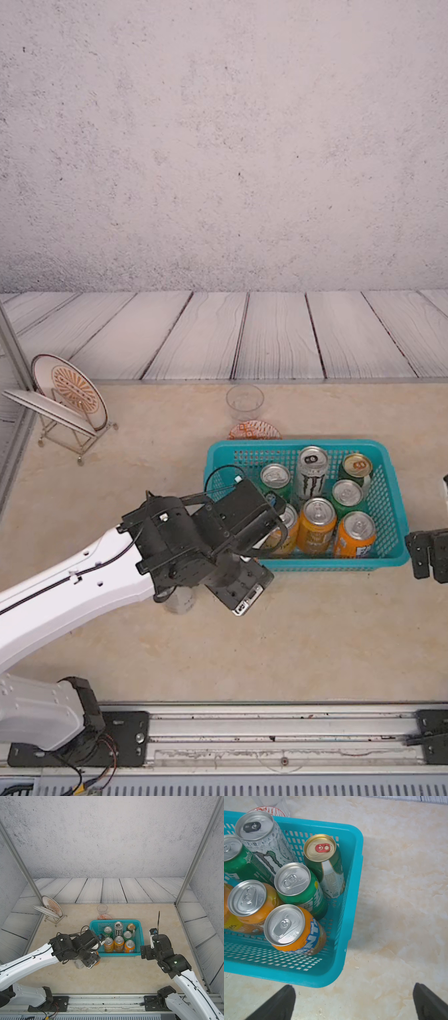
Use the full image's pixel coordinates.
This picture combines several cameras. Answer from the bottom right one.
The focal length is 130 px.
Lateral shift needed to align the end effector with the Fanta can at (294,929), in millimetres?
left by 81 millimetres
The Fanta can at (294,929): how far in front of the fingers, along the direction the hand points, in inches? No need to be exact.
roughly 3 inches
